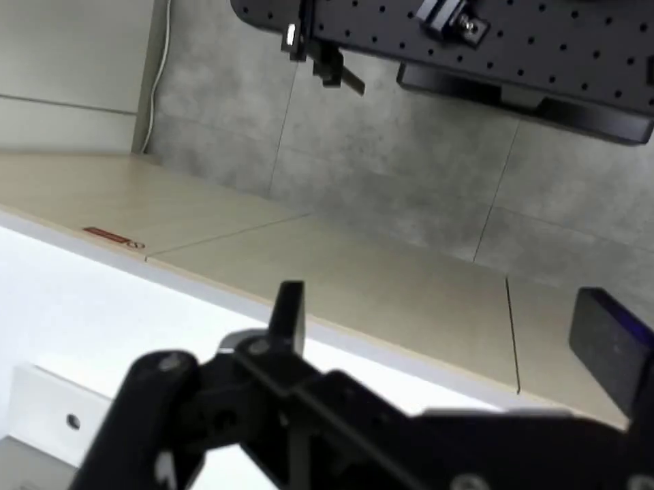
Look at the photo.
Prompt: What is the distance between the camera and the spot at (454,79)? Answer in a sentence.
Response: The camera is 1203 mm from the spot at (454,79).

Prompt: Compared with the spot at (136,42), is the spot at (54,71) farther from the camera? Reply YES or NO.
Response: NO

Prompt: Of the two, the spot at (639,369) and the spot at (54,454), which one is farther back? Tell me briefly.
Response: Probably the spot at (54,454).

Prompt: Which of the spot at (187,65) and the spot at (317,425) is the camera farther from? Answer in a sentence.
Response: The spot at (187,65) is deeper.

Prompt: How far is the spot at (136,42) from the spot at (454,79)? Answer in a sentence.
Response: It comes to 850 mm.

